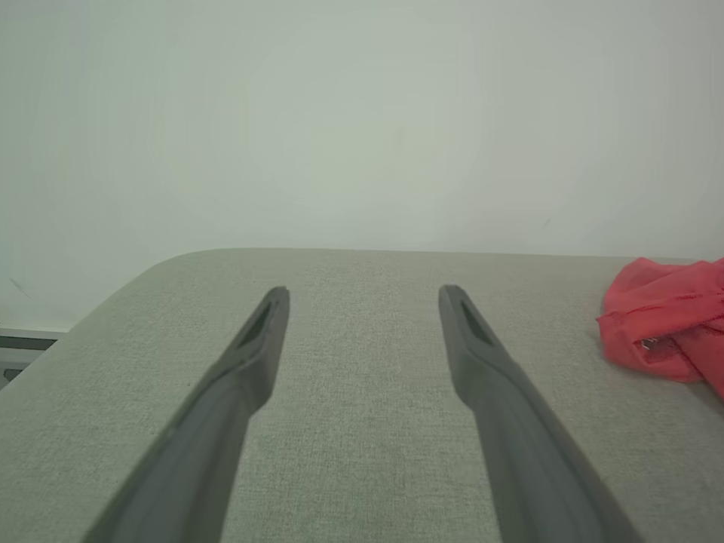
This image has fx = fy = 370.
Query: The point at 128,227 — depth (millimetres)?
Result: 684 mm
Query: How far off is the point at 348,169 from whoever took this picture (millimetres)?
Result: 624 mm
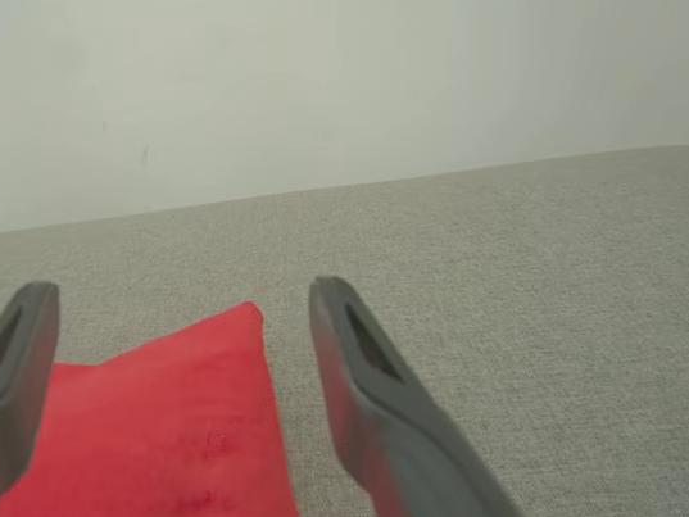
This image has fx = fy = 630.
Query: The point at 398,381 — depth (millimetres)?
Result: 89 mm
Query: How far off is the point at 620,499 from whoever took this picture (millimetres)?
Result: 222 mm
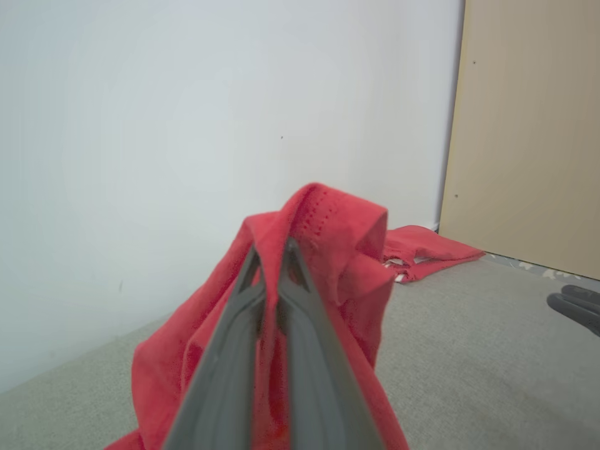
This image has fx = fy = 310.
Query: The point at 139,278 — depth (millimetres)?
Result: 501 mm
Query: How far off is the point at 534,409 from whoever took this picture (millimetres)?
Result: 266 mm
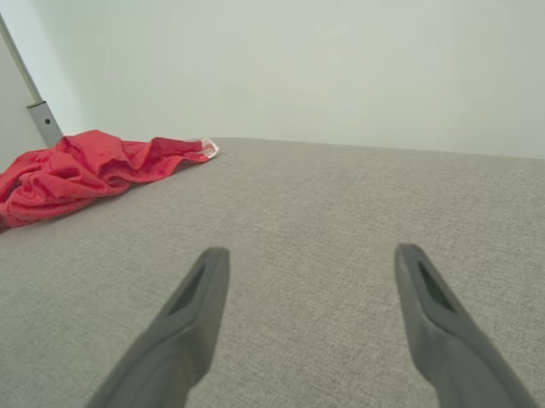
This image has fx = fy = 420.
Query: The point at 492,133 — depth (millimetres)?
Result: 500 mm
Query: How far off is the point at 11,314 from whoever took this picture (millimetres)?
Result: 310 mm
